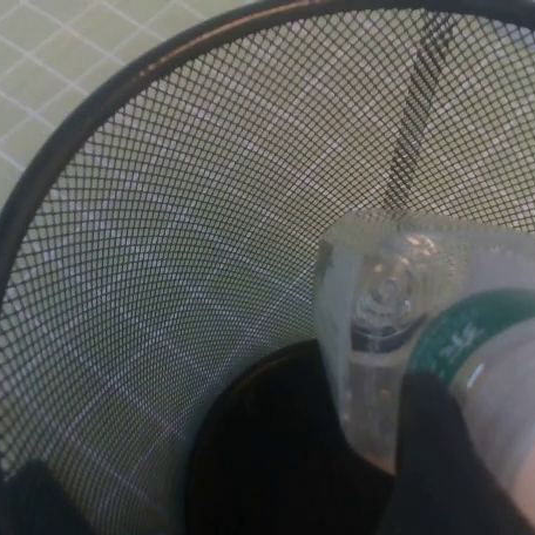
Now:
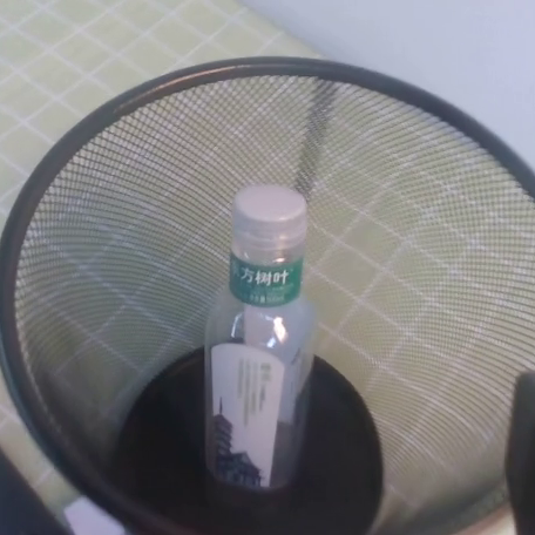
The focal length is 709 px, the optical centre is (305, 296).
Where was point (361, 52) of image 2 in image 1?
out of view
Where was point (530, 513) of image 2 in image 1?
on the gripper
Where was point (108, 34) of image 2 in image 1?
out of view
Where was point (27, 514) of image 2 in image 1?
out of view
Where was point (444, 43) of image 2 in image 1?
out of view
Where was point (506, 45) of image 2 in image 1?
out of view
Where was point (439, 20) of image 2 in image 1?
out of view
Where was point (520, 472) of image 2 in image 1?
on the gripper
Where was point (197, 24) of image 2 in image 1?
out of view
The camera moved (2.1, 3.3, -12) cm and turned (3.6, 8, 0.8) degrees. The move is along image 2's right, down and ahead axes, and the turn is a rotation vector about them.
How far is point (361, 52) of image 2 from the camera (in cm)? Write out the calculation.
Match in image 1: out of view, so can't triangulate
Depth ≈ 78.9 cm
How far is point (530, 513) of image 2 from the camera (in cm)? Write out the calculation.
Match in image 1: it moves with the camera, so can't triangulate
Depth ≈ 10.7 cm
